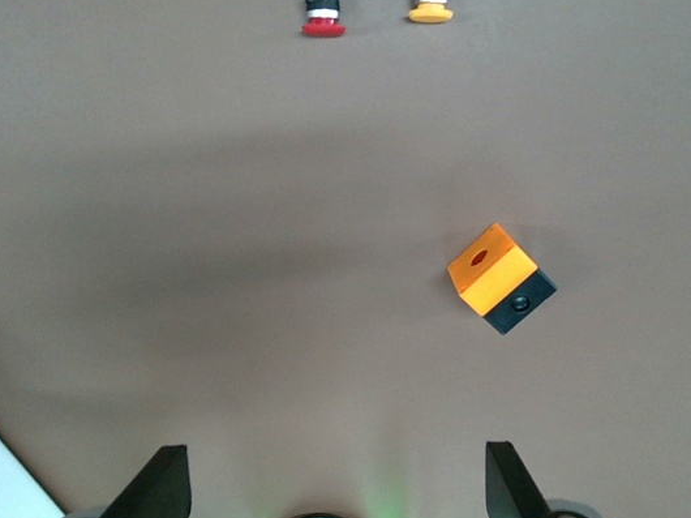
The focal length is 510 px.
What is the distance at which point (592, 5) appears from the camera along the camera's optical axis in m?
0.45

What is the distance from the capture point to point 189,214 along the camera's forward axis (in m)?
0.53

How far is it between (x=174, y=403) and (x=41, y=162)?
0.996 ft

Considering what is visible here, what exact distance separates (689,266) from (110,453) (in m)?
0.73

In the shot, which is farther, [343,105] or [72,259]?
[72,259]

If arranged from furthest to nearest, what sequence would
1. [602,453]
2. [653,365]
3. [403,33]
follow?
[602,453] > [653,365] > [403,33]

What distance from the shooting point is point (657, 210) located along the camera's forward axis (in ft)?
1.70

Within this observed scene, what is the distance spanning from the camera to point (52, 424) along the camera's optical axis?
2.056 feet

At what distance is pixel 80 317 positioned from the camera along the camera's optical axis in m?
0.57

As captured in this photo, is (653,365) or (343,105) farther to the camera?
(653,365)

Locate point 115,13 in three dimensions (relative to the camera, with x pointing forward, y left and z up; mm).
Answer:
(463, 206, 220)

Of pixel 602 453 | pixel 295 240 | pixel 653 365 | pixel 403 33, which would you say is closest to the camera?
pixel 403 33

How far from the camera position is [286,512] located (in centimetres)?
67.5

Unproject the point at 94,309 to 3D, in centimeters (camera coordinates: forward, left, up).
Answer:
(57.0, 27.8, -5.7)

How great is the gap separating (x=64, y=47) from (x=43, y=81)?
0.128 ft

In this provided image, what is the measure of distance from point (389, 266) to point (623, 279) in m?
0.26

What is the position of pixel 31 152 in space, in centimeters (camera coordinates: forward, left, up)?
(50.9, 30.7, 10.5)

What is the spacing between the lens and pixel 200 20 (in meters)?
0.46

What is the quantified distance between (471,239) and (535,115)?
0.14m

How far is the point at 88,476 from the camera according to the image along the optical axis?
2.150ft

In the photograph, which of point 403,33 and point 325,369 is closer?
point 403,33

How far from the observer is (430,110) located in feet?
1.60

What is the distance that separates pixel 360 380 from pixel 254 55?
1.213 feet
